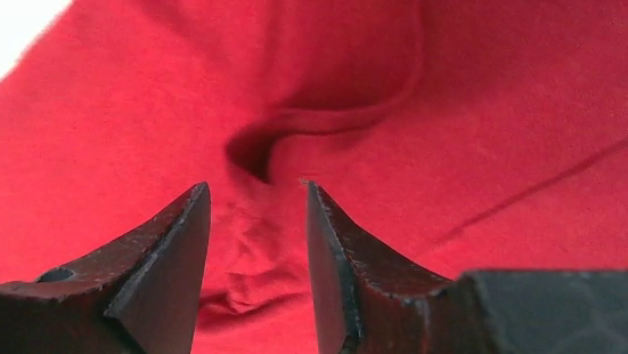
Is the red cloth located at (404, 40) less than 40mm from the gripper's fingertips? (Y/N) N
